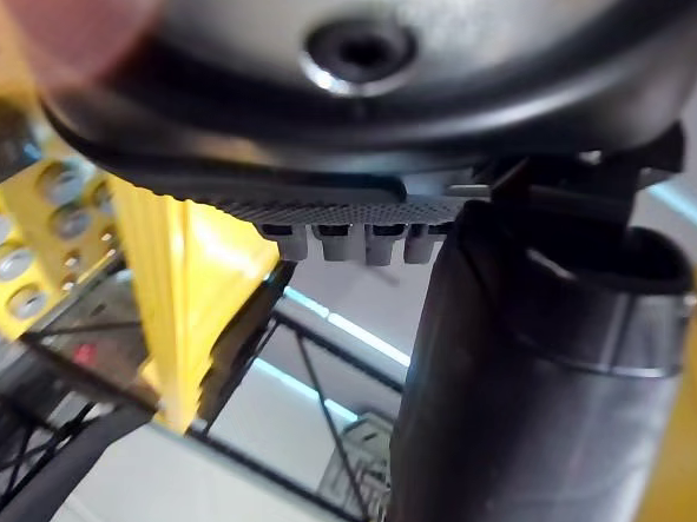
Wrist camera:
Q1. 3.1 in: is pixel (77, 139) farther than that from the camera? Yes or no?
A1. no

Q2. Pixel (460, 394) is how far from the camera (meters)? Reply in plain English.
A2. The camera is separated from pixel (460, 394) by 0.052 m.

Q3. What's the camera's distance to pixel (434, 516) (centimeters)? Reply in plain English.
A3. Measured from the camera, pixel (434, 516) is 5.7 cm away.

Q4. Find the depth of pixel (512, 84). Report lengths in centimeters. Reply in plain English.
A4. Looking through the camera, pixel (512, 84) is about 4.3 cm away.

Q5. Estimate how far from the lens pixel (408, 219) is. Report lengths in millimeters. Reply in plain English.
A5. Pixel (408, 219) sits 84 mm from the camera.

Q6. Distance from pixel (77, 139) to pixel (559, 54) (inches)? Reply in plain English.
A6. Pixel (77, 139) lies at a distance from pixel (559, 54) of about 2.7 in.

